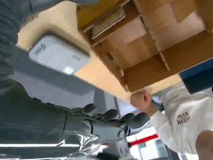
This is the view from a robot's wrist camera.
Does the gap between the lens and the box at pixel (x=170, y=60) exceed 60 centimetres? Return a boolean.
False
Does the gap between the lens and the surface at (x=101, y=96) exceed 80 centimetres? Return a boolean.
True
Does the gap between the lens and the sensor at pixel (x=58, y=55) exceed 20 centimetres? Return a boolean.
True
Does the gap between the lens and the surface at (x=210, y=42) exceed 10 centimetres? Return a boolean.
True
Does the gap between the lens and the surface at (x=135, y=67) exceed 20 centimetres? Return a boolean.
True
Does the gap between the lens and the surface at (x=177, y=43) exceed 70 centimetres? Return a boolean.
False
